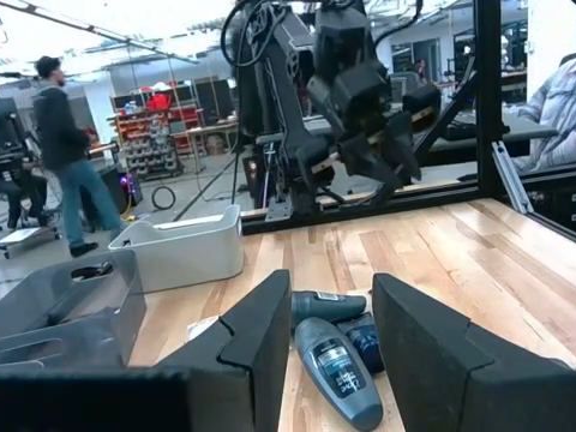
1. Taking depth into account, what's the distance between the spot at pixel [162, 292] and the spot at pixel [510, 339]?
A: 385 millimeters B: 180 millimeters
A
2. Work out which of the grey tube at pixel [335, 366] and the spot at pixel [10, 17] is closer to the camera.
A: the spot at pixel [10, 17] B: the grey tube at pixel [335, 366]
B
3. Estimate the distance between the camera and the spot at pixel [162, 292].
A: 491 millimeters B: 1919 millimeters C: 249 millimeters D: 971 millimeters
A
